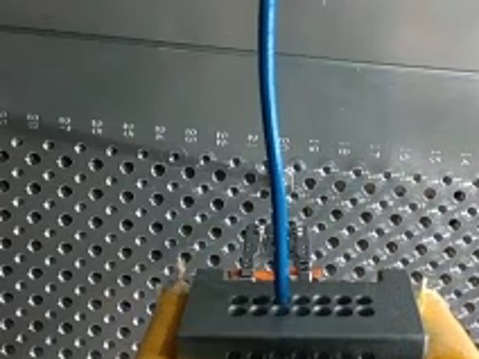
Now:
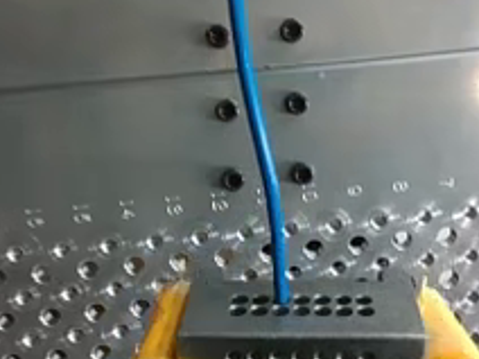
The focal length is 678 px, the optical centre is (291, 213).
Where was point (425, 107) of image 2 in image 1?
out of view
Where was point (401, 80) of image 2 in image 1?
out of view
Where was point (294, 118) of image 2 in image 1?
out of view
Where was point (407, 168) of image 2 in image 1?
out of view
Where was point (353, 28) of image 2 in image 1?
out of view
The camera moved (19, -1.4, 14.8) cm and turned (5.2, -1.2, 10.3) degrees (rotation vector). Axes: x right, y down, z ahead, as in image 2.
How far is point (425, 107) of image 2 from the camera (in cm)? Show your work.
Same point in image 1: out of view, so can't triangulate
Depth by eye ≈ 29.2 cm
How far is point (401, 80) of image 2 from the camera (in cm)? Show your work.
Same point in image 1: out of view, so can't triangulate
Depth by eye ≈ 28.9 cm
